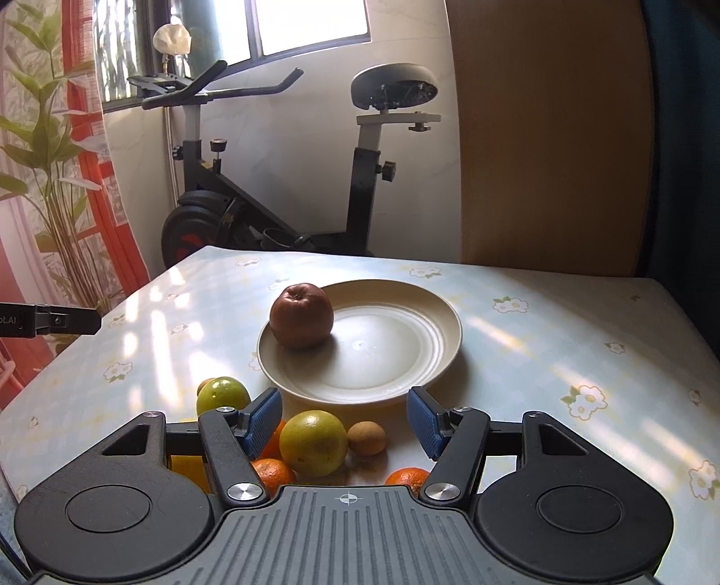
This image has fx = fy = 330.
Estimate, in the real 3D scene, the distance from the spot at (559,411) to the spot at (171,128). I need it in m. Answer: I get 1.594 m.
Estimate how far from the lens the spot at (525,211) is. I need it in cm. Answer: 42.7 cm from the camera.
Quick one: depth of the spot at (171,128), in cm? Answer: Roughly 115.8 cm from the viewpoint.
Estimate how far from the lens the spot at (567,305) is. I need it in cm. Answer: Maybe 34.8 cm.
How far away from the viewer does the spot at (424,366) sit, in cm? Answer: Depth: 29.3 cm.
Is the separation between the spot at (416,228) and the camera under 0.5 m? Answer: No
